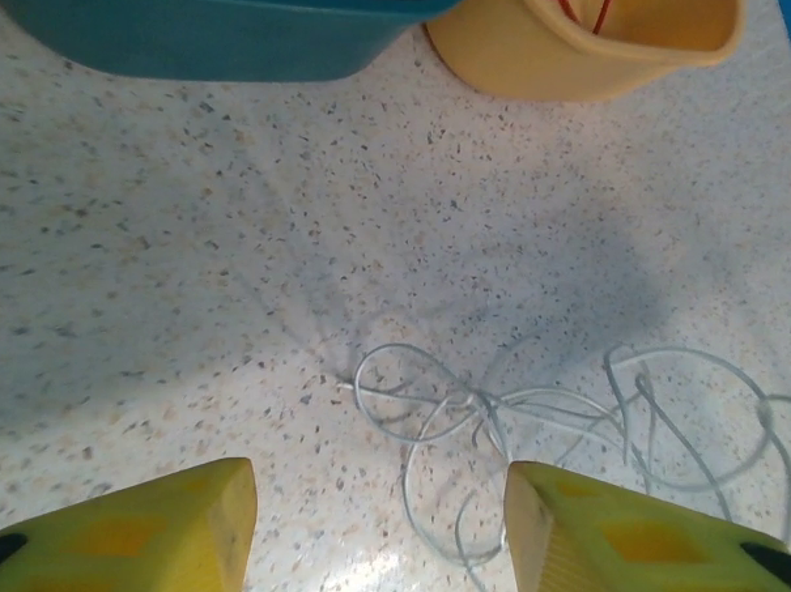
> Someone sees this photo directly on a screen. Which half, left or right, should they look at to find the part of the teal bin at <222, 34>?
left
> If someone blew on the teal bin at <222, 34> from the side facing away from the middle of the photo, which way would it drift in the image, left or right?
right
